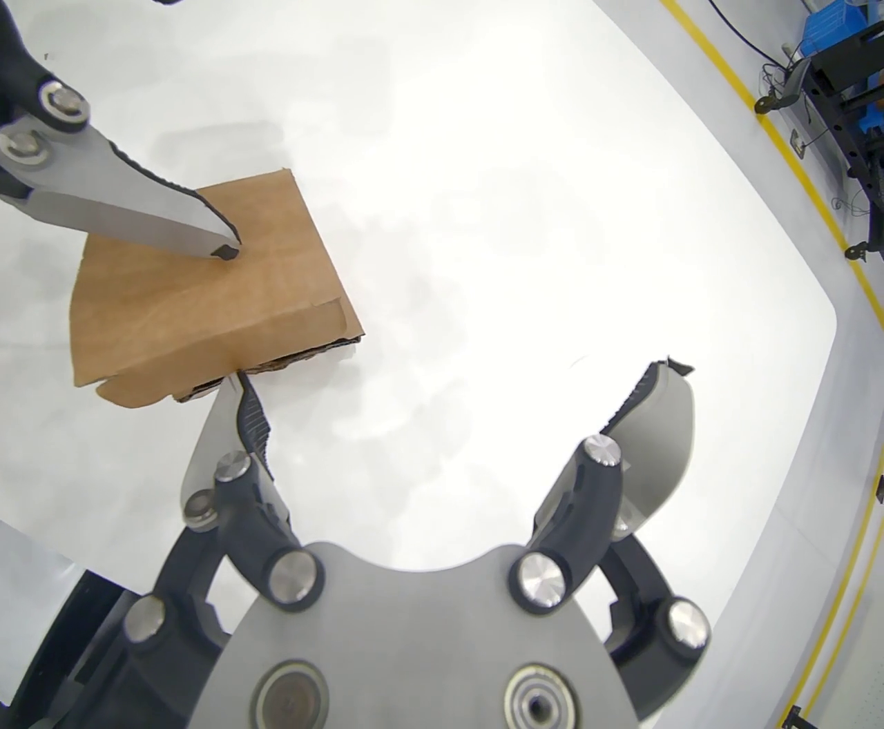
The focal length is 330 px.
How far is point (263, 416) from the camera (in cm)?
11.1
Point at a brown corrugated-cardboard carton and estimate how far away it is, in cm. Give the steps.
Pixel: (161, 325)
Opposite edges: (70, 340), (324, 248)
Apparent span = sqrt((324 - 70)^2 + (340 - 248)^2) = 270 px
Physical span: about 8.2 cm
Distance = focal length * physical span / apparent span = 330 * 8.2 / 270 = 10.0 cm
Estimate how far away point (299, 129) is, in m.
0.217
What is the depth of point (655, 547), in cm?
31.1
